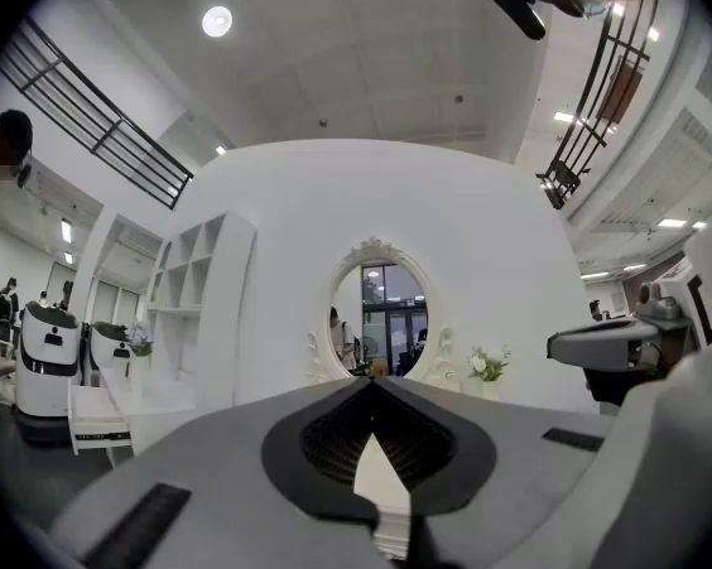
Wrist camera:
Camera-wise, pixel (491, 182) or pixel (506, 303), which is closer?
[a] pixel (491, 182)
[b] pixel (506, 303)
b
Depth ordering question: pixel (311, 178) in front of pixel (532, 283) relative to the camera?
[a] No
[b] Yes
a
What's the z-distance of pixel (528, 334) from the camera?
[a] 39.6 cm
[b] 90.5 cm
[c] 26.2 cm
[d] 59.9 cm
d
